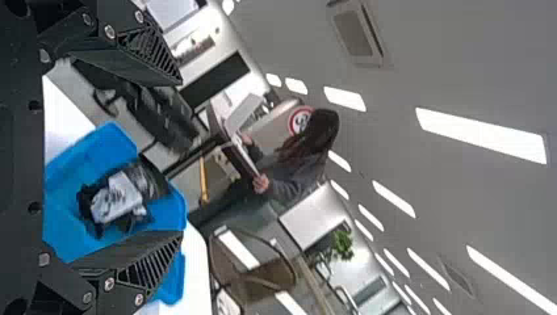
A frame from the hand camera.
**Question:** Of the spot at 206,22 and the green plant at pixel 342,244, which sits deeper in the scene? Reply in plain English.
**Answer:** The green plant at pixel 342,244, by depth.

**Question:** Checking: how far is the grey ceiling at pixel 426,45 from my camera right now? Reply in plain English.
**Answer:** Its depth is about 8.0 feet.

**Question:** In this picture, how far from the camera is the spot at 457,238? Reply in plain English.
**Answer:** It's 14.2 feet away.

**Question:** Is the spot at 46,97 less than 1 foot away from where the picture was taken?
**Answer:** No.

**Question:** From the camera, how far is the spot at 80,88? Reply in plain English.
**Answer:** Somewhere near 8.9 feet.

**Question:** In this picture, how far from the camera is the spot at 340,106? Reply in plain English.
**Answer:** Maybe 17.3 feet.

